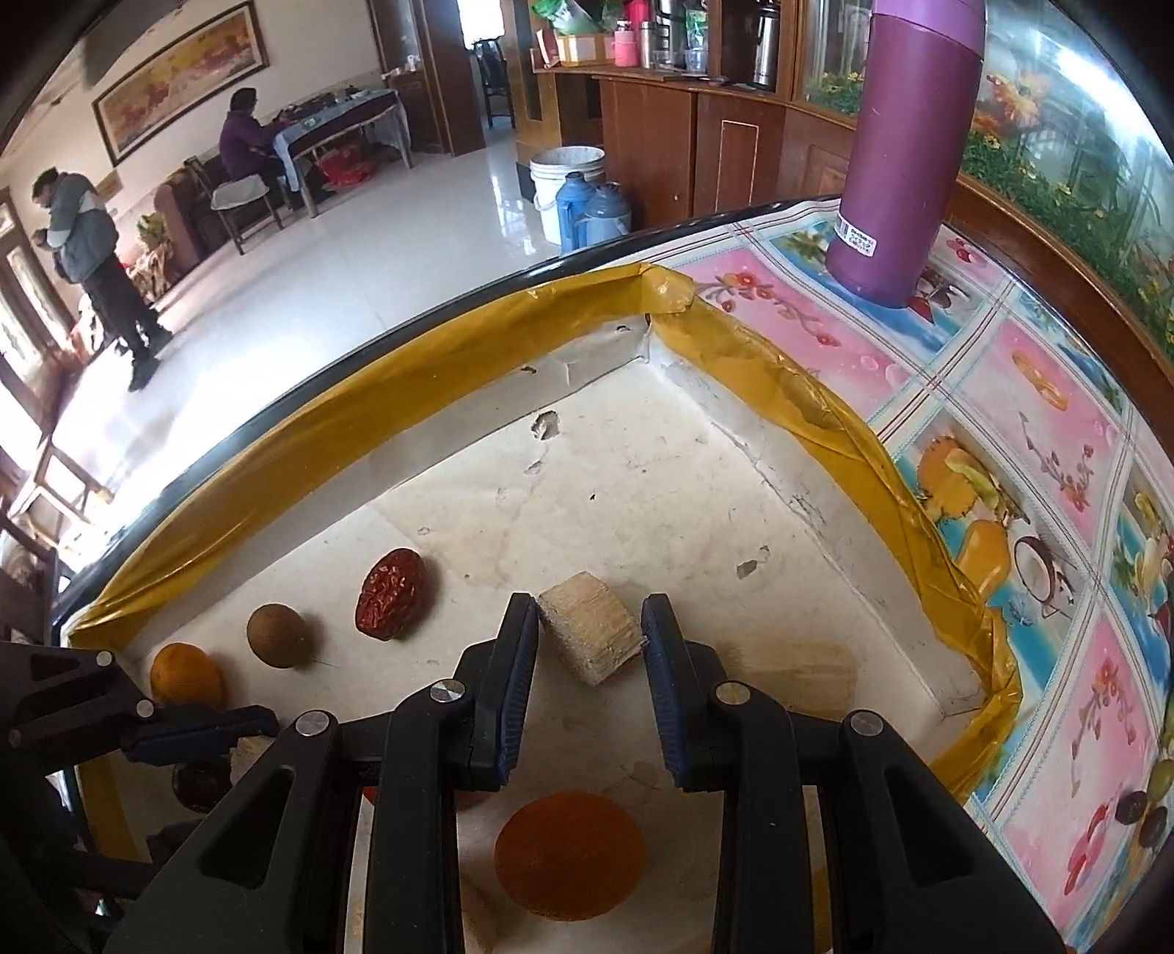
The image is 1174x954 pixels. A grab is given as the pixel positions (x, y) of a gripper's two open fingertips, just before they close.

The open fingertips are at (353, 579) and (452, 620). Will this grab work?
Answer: Yes

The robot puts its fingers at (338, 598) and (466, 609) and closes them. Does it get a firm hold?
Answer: Yes

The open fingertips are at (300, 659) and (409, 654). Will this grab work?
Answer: No

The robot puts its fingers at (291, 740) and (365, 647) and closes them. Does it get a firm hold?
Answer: No

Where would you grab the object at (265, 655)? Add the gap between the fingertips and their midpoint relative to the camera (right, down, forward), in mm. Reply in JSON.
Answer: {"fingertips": [[277, 698], [306, 586]], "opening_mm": 42, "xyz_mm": [-100, 51, 123]}

